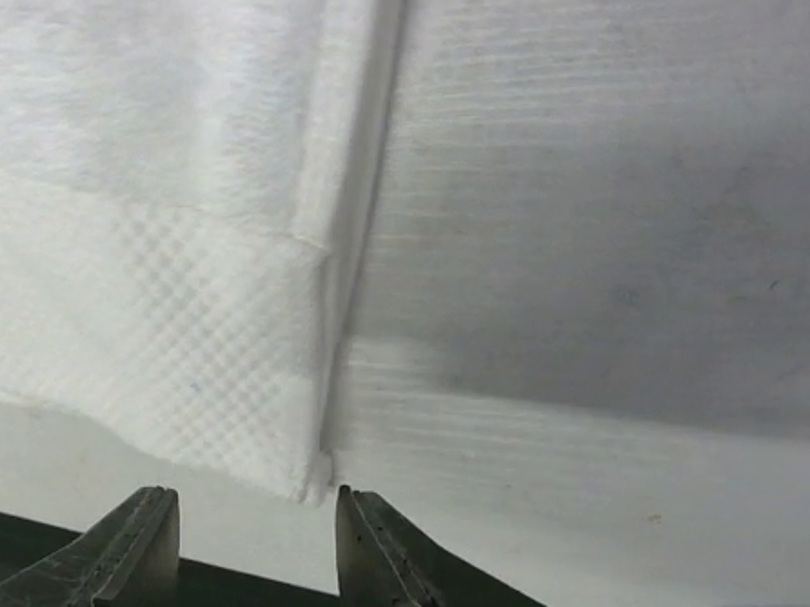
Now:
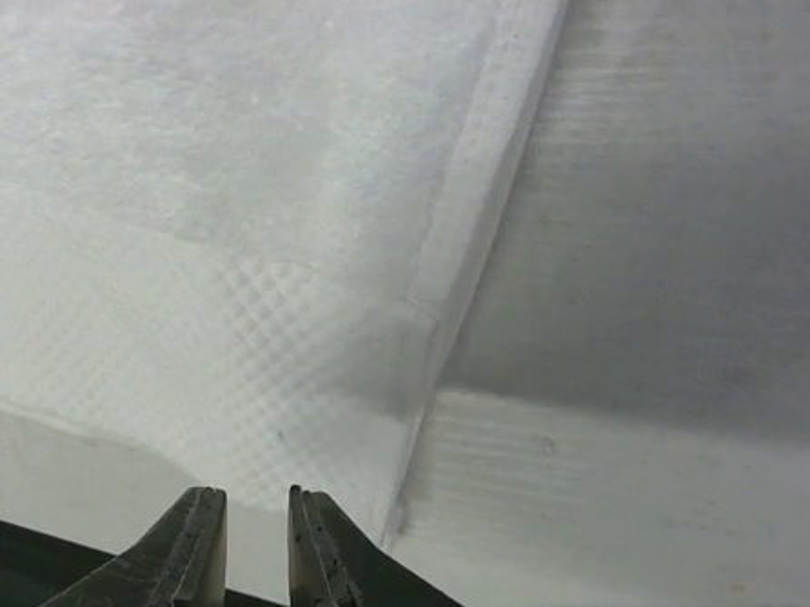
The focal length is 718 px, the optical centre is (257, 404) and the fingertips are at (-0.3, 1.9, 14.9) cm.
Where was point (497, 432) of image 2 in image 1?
[407, 373]
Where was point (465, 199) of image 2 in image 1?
[333, 127]
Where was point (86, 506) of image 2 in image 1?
[40, 481]
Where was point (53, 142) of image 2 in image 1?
out of view
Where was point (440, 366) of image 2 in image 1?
[343, 306]
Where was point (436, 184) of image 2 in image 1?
[302, 113]
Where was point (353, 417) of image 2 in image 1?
[262, 363]
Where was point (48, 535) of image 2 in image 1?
[11, 515]
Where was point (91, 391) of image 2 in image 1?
[20, 357]
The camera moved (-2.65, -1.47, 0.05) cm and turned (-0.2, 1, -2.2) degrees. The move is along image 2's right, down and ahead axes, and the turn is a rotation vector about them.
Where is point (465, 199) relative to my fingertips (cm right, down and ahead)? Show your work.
Match in image 1: (333, 127)
Lens distortion: small
With the camera's turn undone = (333, 127) rotated by (0.2, -1, 2.2) degrees = (331, 128)
Disparity in x = 331 - 465 = -134 px
Pixels from centre = 331 - 257 = 74 px
Depth = (focal length × move right - pixels from centre × move ahead) / disparity = (718 × (-2.65) - 74 × 0.05) / (-134) = (-1902.7 - 3.7) / (-134) = -1906.4 / (-134) = 14.2 cm
Right of the camera = (x - centre x) × depth / focal length = (465 - 257) × 14.2 / 718 = 4.1 cm
Down from the camera = (y - centre y) × depth / focal length = (199 - 404) × 14.2 / 718 = -4.1 cm
Offset = (right, down, depth) - fingertips = (4.1, -4.1, 14.2) - (-0.3, 1.9, 14.9) = (4.4, -6.0, -0.7) cm
If I closed now, would that point be between the fingertips? no
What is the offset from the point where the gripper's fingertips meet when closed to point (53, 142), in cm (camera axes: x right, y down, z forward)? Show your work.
Match in image 1: out of view, so can't triangulate
Estimated depth ≈ 16.9 cm
Right of the camera = (x - centre x) × depth / focal length = (53 - 257) × 16.9 / 718 = -4.8 cm
Down from the camera = (y - centre y) × depth / focal length = (142 - 404) × 16.9 / 718 = -6.2 cm
Offset = (right, down, depth) - fingertips = (-4.8, -6.2, 16.9) - (-0.3, 1.9, 14.9) = (-4.5, -8.1, 2.0) cm
If I closed now, would that point be between the fingertips? no
